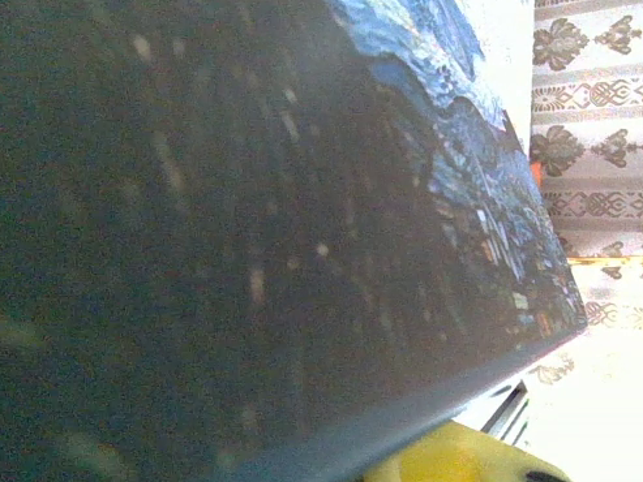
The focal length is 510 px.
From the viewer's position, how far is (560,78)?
672 mm

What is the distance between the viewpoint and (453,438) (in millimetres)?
73

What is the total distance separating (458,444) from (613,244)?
2.180 ft

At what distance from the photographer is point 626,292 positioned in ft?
2.069

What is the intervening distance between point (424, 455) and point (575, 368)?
689 mm

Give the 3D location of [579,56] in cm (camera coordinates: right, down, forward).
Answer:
(33.6, -24.0, 65.9)

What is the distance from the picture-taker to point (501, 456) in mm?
67

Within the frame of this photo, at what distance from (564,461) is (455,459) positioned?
733mm

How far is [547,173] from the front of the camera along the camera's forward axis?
681 millimetres

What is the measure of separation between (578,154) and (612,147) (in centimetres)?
3.9

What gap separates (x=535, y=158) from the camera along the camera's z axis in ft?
2.264

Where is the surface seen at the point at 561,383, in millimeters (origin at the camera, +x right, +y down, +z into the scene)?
(317, 189, 677)

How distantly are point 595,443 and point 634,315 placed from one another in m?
0.175

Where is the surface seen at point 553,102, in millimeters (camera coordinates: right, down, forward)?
(310, -186, 677)

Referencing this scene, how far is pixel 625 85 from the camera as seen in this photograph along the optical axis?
63.2cm

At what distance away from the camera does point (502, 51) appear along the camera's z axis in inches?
20.12

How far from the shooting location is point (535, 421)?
27.49 inches

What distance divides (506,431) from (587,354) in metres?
0.157
